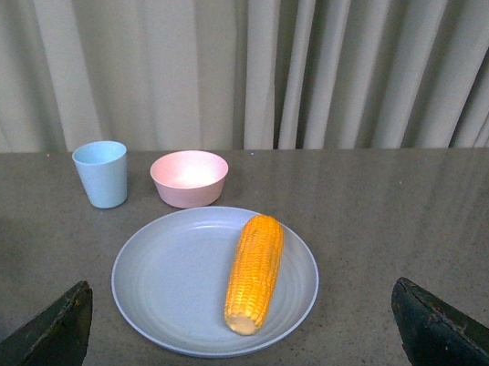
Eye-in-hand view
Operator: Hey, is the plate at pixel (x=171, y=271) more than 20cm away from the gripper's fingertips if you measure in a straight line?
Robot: Yes
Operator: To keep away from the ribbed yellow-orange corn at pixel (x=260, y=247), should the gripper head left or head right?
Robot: Left
